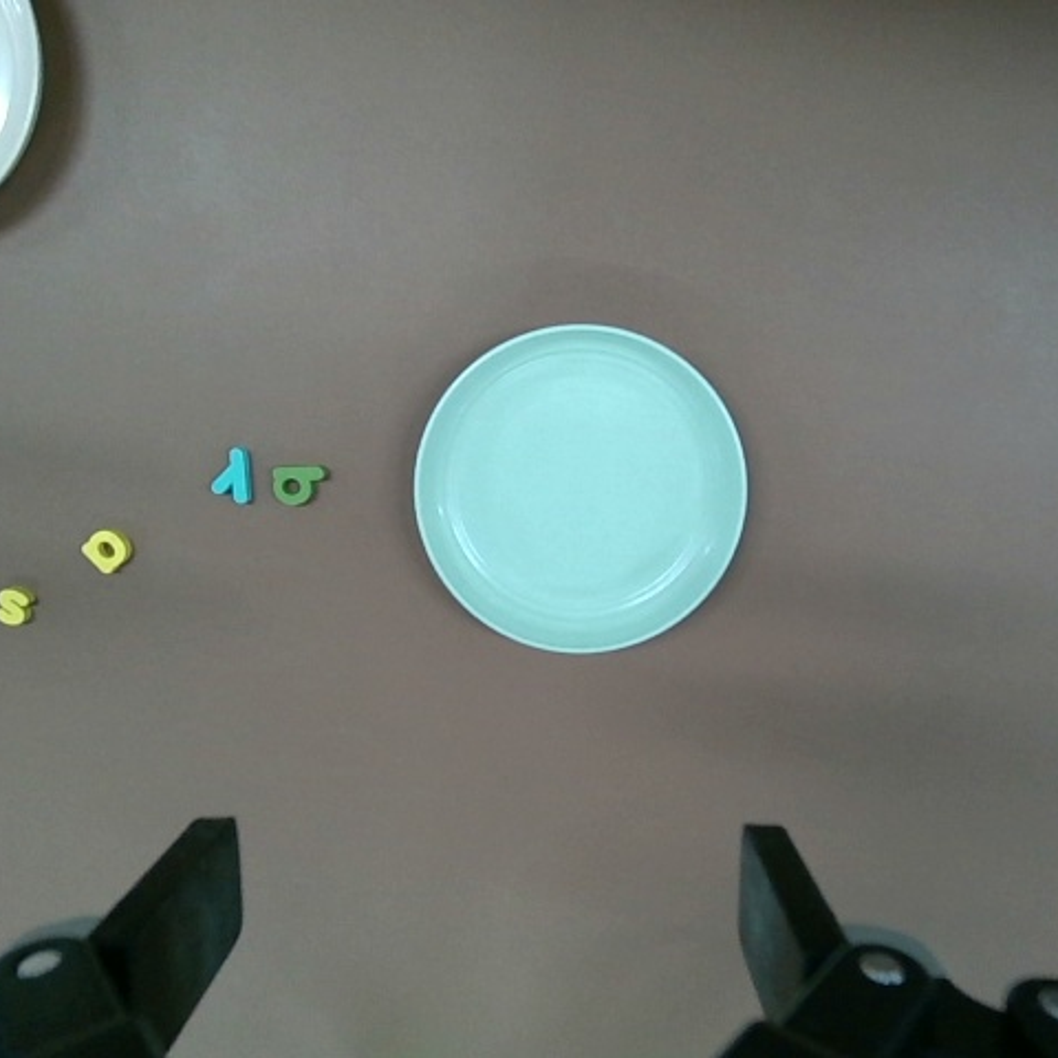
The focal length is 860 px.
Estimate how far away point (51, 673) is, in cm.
57.2
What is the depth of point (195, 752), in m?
0.581
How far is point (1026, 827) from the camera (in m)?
0.570
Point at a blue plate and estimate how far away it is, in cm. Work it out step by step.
Position in the image: (580, 461)
Opposite edges: (415, 488), (746, 488)
Apparent span = 746 - 415 = 331 px
Actual span ≈ 19.7 cm
Distance from the camera = focal length · actual span / apparent span = 860 · 19.7 / 331 = 51.2 cm
